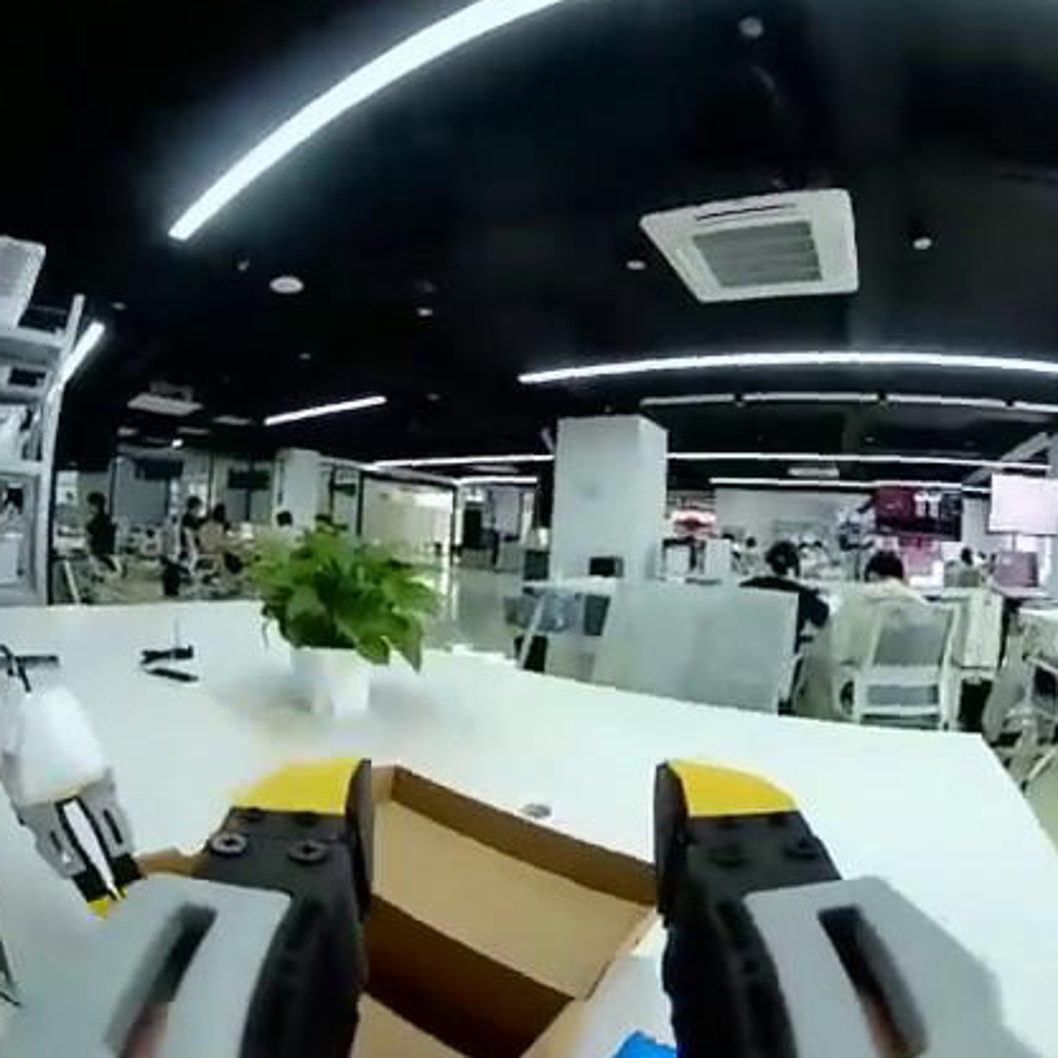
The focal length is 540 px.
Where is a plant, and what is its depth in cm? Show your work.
Pixel: (336, 591)
Opposite edges: (326, 646), (354, 538)
Size in the image = √((354 - 326)² + (646 - 538)²) = 112 px
Physical size ≈ 19.3 cm
Distance = focal length · physical size / size in the image = 540 · 19.3 / 112 = 93.1 cm
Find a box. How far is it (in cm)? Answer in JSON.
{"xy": [499, 921], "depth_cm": 29.5}
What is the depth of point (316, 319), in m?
3.621
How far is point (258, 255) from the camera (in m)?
2.734
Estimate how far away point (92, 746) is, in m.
0.552
